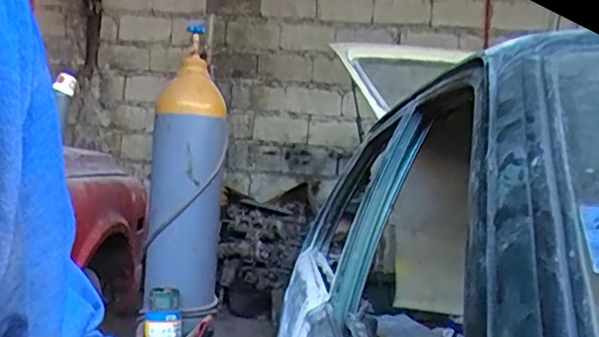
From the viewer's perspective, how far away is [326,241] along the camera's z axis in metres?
1.901

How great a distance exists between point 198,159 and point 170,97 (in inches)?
8.10

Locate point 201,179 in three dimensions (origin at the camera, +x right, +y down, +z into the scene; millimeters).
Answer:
(-283, 32, 1768)

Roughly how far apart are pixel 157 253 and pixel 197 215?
157 millimetres

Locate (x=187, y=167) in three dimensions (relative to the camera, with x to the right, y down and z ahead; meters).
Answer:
(-0.322, -0.004, 1.755)

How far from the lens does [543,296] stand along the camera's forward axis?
36.7cm

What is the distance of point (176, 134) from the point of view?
1.752m

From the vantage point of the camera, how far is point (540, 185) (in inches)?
17.91

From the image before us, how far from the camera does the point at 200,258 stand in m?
1.812

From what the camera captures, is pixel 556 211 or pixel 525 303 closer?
pixel 525 303

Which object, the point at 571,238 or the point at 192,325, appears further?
the point at 192,325

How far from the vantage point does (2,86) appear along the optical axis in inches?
9.42

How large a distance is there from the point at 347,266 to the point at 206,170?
78.6cm

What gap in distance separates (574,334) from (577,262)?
0.068 meters

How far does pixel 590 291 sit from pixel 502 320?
5.6 cm

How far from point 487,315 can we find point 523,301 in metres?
0.025

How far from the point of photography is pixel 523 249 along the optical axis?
419 millimetres

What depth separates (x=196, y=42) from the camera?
1857 mm

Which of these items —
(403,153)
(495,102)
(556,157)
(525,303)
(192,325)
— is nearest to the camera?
(525,303)

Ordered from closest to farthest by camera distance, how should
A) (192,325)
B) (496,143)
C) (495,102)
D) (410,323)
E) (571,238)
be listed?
(571,238), (496,143), (495,102), (192,325), (410,323)

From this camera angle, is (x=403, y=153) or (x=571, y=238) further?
(x=403, y=153)

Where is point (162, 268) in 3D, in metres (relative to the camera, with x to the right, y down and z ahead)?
(-0.392, 0.285, 1.748)

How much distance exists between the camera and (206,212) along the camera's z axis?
1833 millimetres
